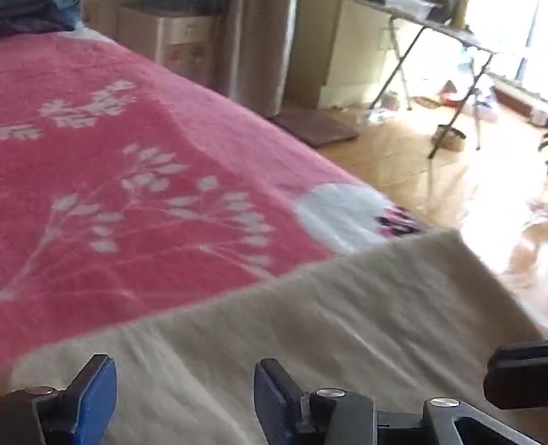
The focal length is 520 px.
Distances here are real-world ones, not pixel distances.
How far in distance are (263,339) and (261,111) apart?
157.8 cm

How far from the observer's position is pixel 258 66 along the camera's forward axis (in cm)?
163.9

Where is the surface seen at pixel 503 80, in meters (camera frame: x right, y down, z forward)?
(1.251, -0.755, 2.536)

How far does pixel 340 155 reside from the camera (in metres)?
1.699

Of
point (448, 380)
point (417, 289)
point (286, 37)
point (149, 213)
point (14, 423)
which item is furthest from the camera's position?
point (286, 37)

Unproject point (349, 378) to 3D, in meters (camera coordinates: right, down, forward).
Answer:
(0.032, 0.062, 0.202)

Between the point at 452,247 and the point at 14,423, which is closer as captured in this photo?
the point at 14,423

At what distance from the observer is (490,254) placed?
143.8 cm

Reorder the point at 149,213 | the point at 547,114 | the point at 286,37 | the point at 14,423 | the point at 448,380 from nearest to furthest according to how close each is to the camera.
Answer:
the point at 14,423
the point at 448,380
the point at 149,213
the point at 286,37
the point at 547,114

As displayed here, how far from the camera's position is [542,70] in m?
2.438

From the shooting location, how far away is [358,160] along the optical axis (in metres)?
1.706

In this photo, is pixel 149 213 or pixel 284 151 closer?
pixel 149 213

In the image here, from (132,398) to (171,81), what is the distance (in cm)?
44.5

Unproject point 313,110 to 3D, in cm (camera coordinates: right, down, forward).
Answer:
(14.8, -40.4, 186.5)

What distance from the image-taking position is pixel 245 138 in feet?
1.458

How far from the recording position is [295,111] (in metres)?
1.827

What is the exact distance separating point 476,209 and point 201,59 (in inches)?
39.99

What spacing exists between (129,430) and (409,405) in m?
0.110

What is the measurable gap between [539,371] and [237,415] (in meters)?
0.112

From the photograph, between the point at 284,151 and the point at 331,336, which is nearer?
the point at 331,336

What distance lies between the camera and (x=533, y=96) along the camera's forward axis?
245.6 centimetres

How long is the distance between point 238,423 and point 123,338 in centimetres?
5.7

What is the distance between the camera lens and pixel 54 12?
0.659m
